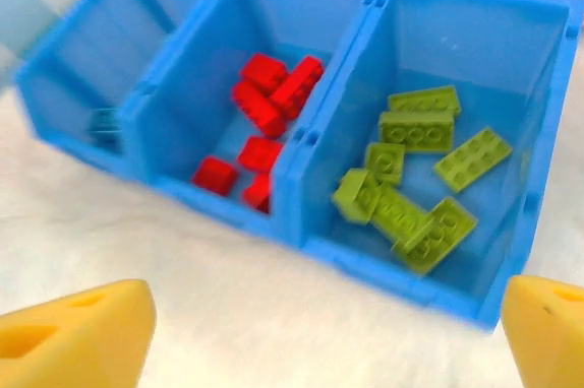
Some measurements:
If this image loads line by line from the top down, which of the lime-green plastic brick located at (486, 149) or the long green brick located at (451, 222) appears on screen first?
the lime-green plastic brick
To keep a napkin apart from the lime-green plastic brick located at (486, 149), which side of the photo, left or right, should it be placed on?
left
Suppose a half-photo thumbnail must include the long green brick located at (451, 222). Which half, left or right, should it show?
right
